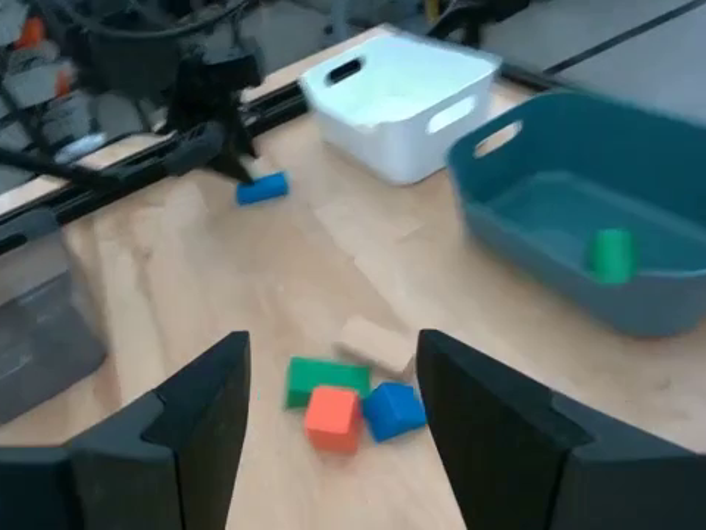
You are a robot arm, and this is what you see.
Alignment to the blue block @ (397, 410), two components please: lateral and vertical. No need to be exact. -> Right: 6 centimetres, down: 14 centimetres
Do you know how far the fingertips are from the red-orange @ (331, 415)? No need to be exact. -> About 21 centimetres
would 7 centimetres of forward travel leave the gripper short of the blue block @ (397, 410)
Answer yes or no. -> Yes
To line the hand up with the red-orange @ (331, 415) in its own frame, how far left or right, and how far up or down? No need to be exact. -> Right: 2 centimetres, down: 14 centimetres
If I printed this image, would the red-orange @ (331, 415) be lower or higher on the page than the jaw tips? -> Lower
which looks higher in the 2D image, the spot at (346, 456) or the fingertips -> The fingertips
